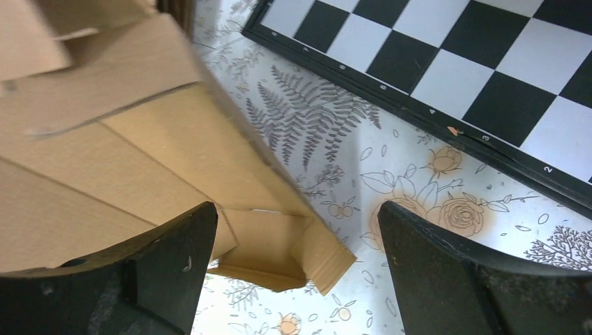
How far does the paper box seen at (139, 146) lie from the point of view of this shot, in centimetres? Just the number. 18.6
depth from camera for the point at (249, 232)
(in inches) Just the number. 10.4
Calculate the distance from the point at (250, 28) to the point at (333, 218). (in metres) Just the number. 0.179
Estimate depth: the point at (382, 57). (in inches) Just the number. 8.4
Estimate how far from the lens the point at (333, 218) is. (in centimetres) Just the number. 23.5
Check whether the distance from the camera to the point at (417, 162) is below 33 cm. Yes.
